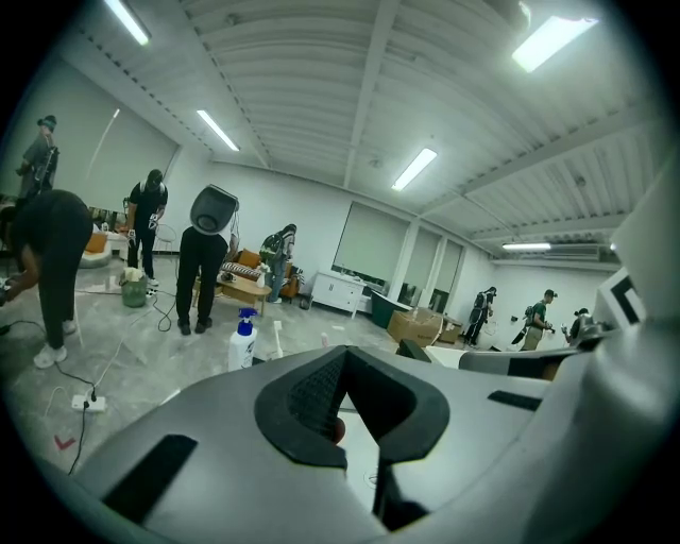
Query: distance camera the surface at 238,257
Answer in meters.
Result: Around 3.254 meters
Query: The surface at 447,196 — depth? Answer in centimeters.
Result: Around 257.4 centimeters
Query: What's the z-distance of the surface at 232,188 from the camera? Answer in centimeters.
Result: Around 326.9 centimeters
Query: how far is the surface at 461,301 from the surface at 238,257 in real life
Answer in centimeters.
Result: Around 593.6 centimeters
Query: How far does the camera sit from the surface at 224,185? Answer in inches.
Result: Around 127.3 inches
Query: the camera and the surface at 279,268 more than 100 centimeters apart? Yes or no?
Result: Yes
